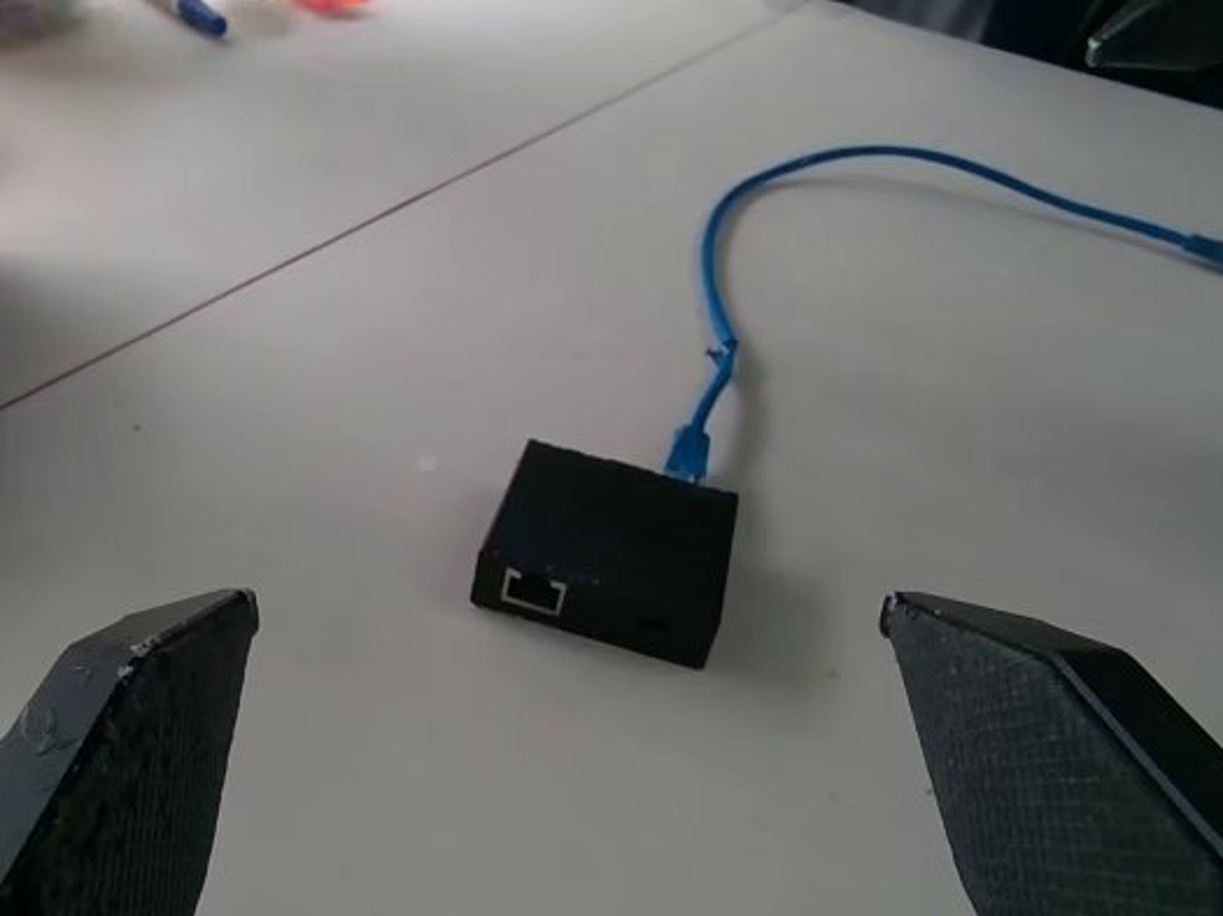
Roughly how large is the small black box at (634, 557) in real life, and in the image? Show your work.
Actual size: about 5.4 cm
Endpoints: (496, 518), (725, 584)
Size in pixels = sqrt((725 - 496)^2 + (584 - 518)^2) = 238 px
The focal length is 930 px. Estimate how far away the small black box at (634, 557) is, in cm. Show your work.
Depth = focal length * actual size / size in pixels = 930 * 5.4 / 238 = 21.1 cm
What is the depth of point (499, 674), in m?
0.205
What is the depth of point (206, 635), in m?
0.087
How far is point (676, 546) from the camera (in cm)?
21.8
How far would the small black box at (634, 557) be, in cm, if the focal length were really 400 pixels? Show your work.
Depth = focal length * actual size / size in pixels = 400 * 5.4 / 238 = 9.1 cm
